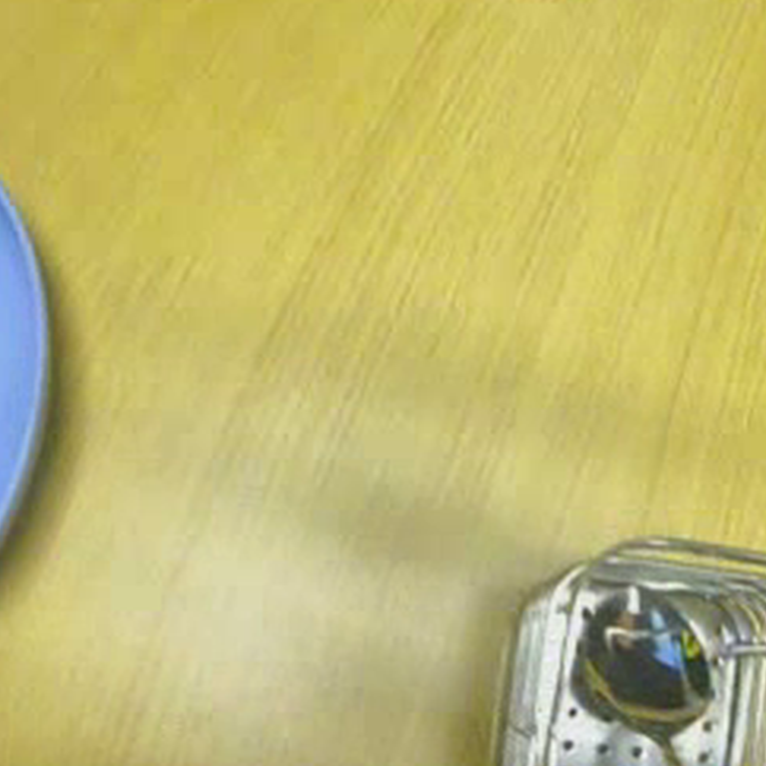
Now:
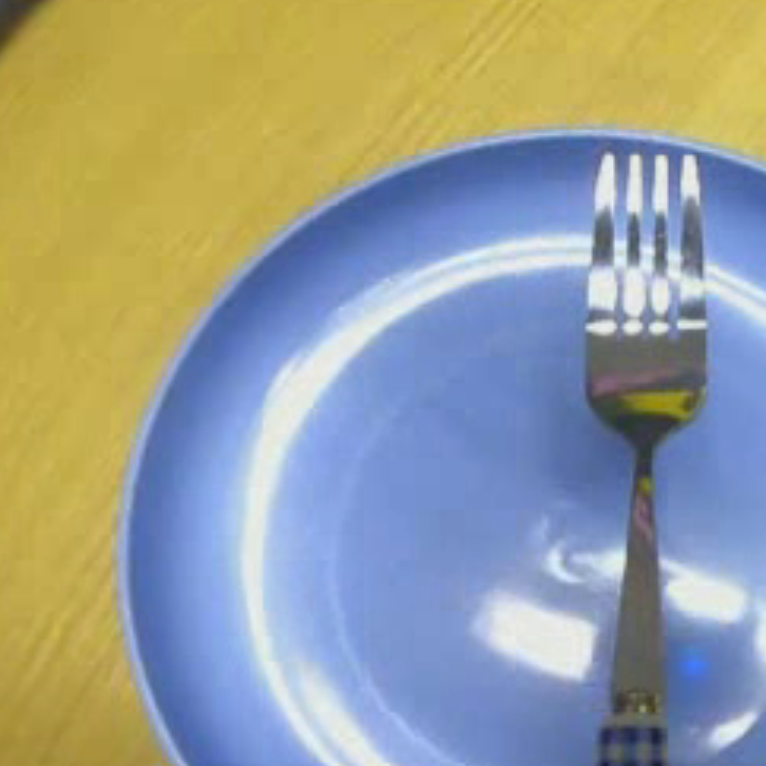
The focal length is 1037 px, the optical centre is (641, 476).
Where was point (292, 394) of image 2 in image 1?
out of view
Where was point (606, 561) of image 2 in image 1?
out of view
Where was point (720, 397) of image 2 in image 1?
out of view
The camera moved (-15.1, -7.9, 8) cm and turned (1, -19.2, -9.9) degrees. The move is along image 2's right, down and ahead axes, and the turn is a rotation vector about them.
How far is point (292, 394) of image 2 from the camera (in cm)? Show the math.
In image 1: out of view, so can't triangulate
Depth ≈ 23.2 cm
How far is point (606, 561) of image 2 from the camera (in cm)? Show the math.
In image 1: out of view, so can't triangulate
Depth ≈ 23.2 cm
